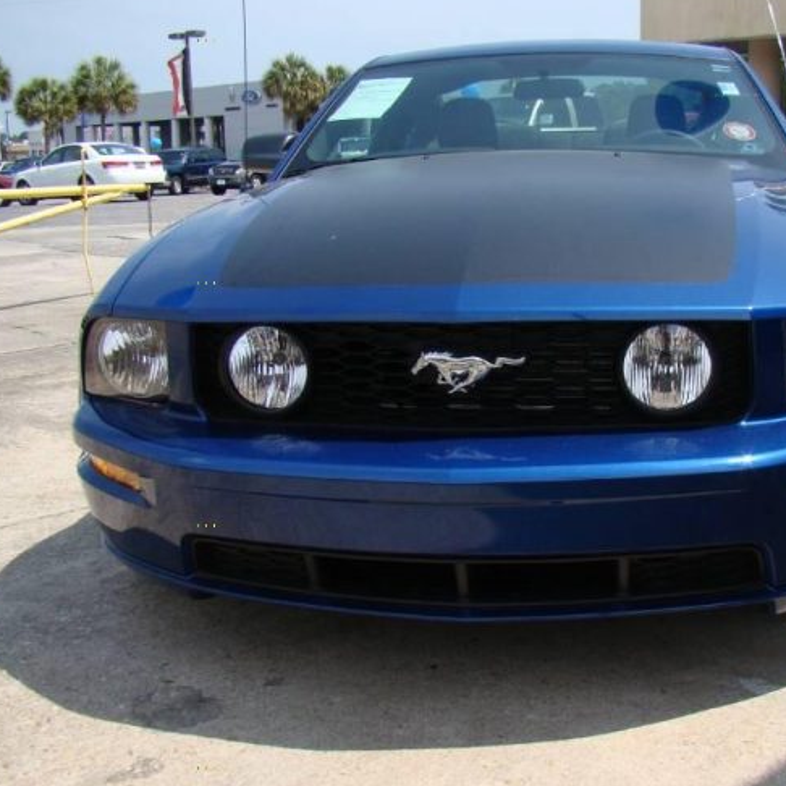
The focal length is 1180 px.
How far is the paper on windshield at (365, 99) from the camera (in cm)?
386.1
